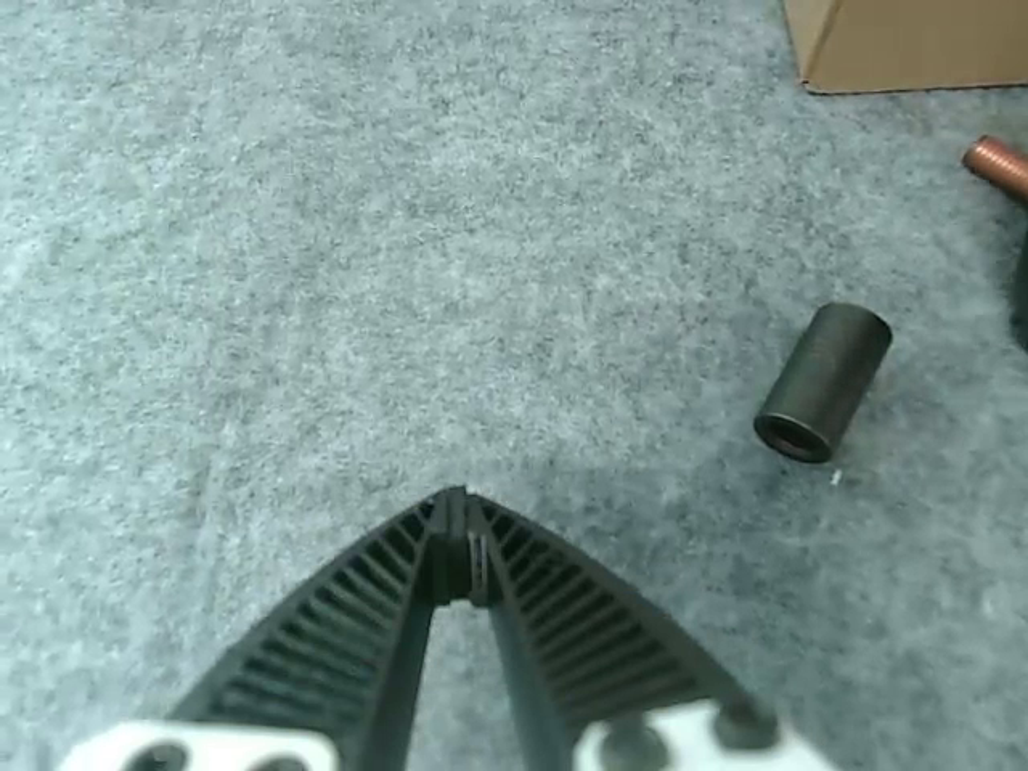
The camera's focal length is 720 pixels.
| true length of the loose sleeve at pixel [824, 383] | 0.037 m |
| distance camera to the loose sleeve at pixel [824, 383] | 0.158 m |
